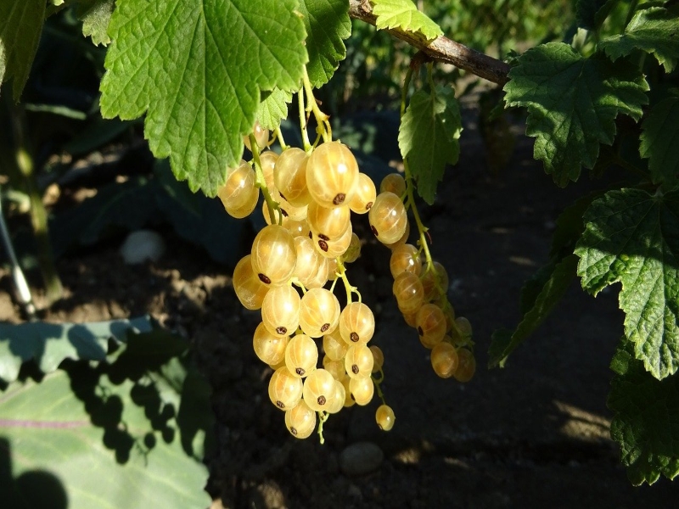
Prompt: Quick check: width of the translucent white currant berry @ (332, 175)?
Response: roughly 0.9 cm

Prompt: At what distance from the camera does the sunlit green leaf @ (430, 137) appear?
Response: roughly 21.1 cm

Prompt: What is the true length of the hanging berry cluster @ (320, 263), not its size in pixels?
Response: roughly 7.1 cm

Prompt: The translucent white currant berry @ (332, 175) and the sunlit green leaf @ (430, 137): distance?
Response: roughly 5.1 cm

